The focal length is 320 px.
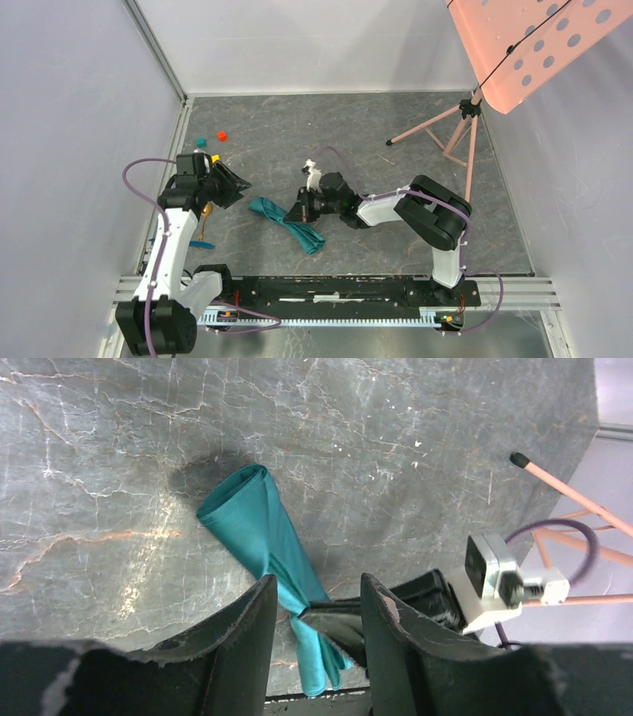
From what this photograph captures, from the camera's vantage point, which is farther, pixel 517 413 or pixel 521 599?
pixel 517 413

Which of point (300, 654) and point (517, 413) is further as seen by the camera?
point (517, 413)

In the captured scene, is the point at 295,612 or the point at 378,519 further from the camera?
the point at 378,519

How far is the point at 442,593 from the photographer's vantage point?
0.881ft

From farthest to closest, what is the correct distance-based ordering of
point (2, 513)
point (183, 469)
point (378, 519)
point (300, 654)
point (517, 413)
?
point (517, 413)
point (378, 519)
point (300, 654)
point (183, 469)
point (2, 513)

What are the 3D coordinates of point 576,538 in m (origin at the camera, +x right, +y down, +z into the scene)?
(0.479, 0.002, 0.600)

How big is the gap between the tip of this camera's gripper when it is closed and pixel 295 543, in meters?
0.131

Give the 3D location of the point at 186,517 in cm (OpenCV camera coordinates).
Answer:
(-10.3, -1.5, 24.5)

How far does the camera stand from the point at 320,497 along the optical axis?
1.043ft

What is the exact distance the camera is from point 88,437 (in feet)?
0.625

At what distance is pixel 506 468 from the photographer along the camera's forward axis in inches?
21.37

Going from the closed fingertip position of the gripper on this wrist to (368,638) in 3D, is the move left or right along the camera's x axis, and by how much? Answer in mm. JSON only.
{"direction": "right", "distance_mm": 19}

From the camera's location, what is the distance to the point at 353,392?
0.294 m

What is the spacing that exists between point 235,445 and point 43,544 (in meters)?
0.138

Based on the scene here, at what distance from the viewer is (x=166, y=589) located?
0.846 feet

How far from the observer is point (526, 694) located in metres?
0.033

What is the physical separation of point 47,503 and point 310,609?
0.195 meters

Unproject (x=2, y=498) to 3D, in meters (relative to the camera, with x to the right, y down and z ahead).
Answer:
(-0.178, -0.022, 0.179)

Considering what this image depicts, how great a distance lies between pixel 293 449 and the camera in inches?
11.01

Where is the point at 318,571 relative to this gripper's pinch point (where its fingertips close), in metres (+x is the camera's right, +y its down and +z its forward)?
(-0.001, 0.019, 0.209)

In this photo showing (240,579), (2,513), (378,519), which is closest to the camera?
(2,513)

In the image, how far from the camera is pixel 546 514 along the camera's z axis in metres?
0.774

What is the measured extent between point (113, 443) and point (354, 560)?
0.268 metres

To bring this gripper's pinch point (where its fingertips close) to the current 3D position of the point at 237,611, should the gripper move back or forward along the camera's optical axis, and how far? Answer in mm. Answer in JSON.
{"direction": "back", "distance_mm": 53}

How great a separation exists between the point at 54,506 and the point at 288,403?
6.90 inches

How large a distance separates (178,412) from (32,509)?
0.104 meters

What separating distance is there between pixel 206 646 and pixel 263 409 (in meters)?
0.219
